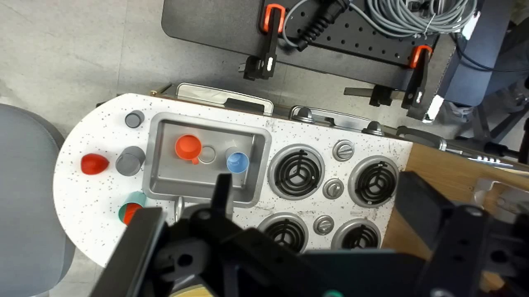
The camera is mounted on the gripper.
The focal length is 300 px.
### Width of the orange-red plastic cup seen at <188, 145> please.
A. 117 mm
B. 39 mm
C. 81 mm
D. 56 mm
D. 56 mm

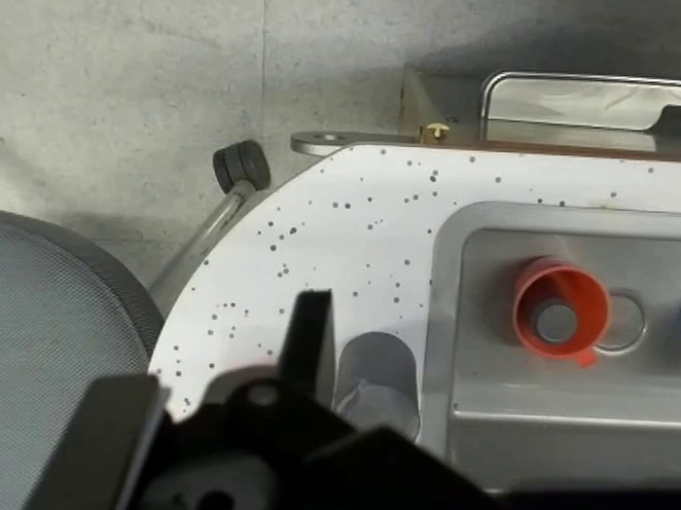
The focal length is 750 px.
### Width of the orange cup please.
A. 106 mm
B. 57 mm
B. 57 mm

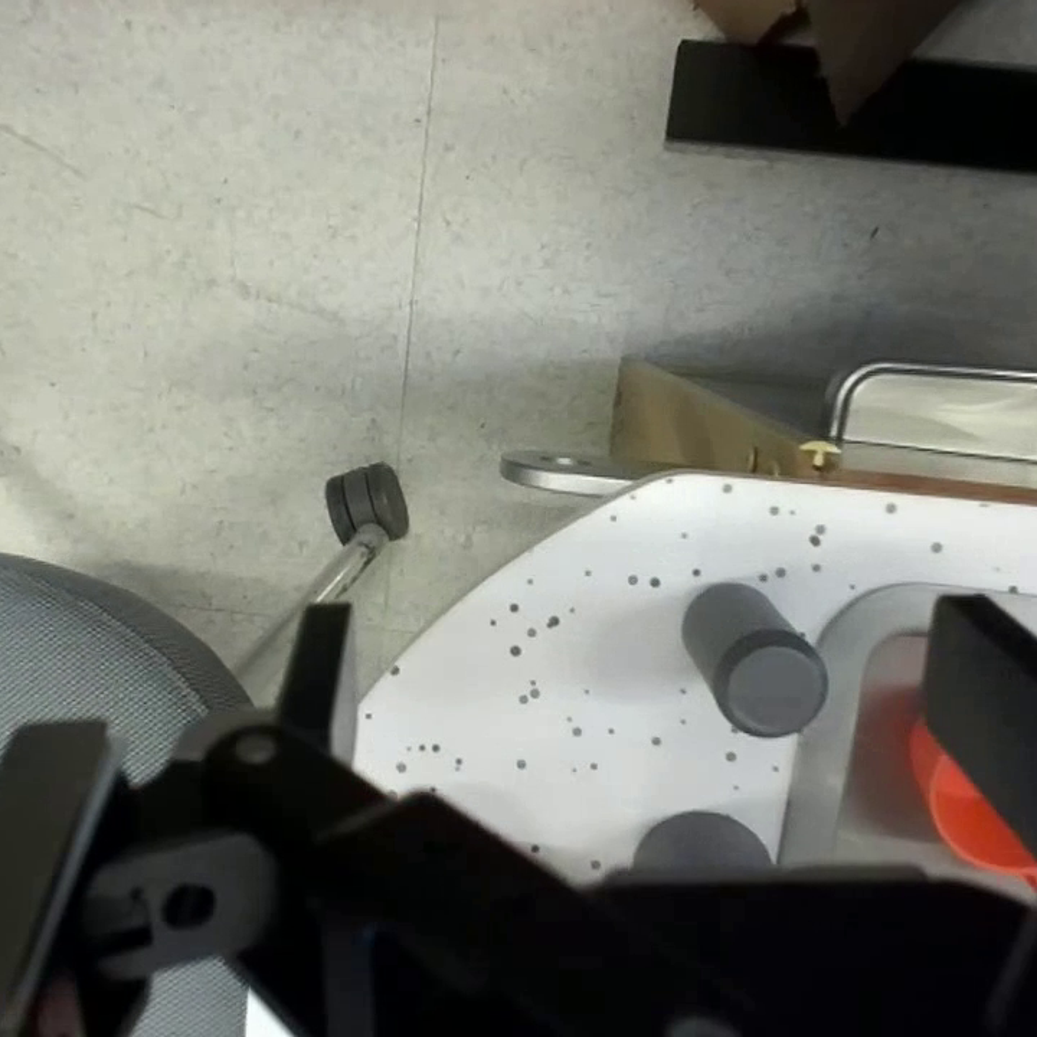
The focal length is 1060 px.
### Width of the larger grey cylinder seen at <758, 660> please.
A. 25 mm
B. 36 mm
A. 25 mm

